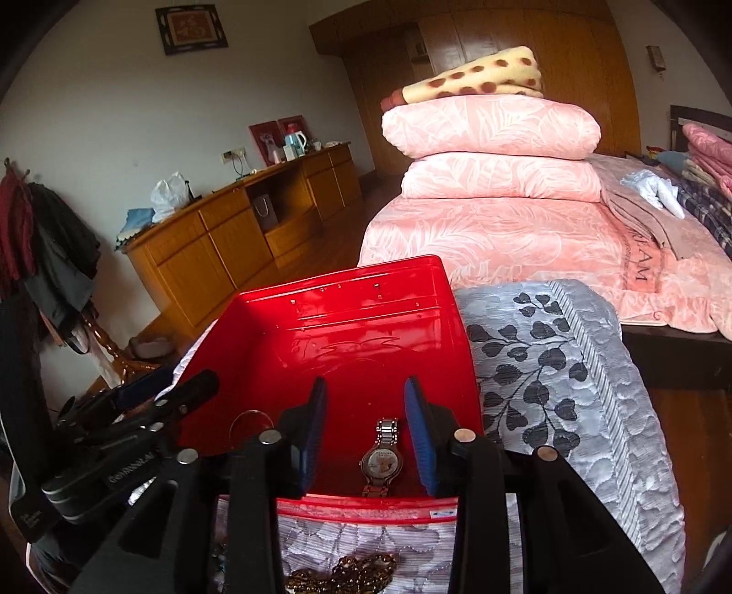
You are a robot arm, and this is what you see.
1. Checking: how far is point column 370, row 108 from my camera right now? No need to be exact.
Maybe 3.2 m.
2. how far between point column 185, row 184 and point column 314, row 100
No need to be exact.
I get 2.2 m.
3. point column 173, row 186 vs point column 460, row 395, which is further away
My answer is point column 173, row 186.
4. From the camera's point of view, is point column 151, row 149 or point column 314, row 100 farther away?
Point column 314, row 100 sits farther back.
